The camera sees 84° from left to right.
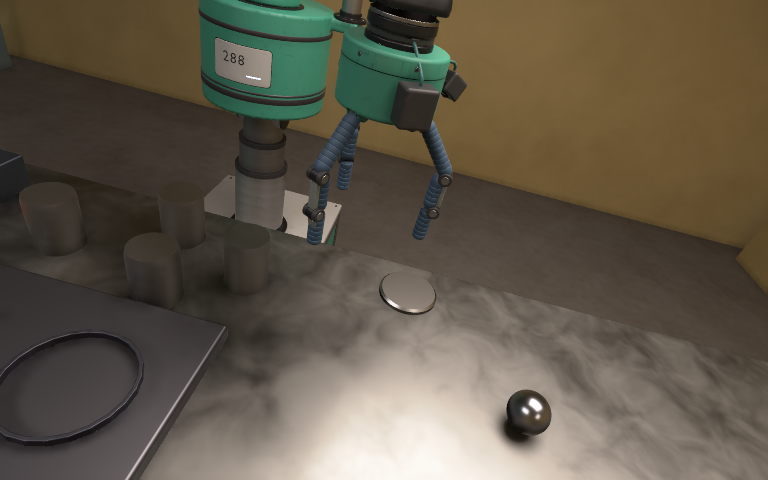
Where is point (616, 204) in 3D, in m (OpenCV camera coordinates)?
(1.585, -0.242, 2.939)

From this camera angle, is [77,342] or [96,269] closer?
[77,342]

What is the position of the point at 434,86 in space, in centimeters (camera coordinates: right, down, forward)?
(4.5, -13.6, 38.2)

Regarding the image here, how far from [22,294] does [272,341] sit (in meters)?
0.255

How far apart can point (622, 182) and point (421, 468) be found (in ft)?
9.683

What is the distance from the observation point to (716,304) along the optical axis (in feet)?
7.644

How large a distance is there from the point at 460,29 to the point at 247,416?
2578 millimetres

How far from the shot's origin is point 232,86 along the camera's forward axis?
3.572 ft

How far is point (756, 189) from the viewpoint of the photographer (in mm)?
2735

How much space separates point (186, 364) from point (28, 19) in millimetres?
3658

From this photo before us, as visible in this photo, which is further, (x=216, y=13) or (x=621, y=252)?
(x=621, y=252)

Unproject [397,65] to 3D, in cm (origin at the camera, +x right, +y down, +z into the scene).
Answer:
(1.1, -14.4, 35.6)

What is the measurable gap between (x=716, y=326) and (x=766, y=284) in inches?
28.38

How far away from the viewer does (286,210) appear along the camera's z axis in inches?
64.33

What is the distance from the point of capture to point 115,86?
9.765ft

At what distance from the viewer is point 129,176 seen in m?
2.155

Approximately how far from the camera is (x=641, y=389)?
0.540 meters

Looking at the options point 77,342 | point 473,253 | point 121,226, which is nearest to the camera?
point 77,342

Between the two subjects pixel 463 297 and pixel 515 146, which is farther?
pixel 515 146

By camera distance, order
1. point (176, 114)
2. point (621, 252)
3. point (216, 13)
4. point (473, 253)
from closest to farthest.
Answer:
point (216, 13)
point (473, 253)
point (621, 252)
point (176, 114)

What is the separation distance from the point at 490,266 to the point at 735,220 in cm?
194.8

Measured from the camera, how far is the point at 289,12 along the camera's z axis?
103.0cm

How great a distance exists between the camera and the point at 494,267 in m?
2.177
